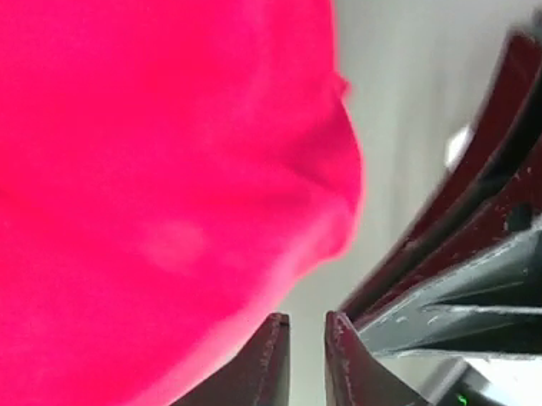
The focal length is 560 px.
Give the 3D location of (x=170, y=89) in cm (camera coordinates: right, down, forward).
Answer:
(-3.7, -4.2, 21.7)

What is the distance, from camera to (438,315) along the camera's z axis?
18.6cm

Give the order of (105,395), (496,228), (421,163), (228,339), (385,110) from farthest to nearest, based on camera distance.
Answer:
1. (421,163)
2. (385,110)
3. (228,339)
4. (105,395)
5. (496,228)

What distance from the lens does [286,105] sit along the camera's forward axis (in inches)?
10.24

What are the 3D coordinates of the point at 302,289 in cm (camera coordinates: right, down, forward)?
(1.8, 5.0, 32.2)

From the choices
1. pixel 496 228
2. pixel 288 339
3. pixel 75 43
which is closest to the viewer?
pixel 288 339

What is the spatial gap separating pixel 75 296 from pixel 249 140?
3.86 inches

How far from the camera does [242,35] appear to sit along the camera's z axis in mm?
232

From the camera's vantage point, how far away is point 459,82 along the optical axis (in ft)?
1.32

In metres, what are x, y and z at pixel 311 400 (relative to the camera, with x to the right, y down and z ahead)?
(0.027, 0.133, 0.365)

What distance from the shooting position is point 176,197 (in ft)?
0.76

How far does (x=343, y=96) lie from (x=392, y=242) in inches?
5.07

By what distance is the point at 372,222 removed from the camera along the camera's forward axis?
1.186 ft

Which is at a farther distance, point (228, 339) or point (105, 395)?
point (228, 339)

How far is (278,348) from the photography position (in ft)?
0.37

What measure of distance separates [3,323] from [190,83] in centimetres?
11.1

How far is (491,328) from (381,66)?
178 millimetres

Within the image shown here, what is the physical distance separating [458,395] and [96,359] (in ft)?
1.49

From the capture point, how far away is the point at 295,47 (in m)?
0.26

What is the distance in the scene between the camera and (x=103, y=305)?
216 mm

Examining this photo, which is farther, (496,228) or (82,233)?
(82,233)

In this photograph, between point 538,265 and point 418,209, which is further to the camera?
point 418,209

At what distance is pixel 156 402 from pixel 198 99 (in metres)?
0.12
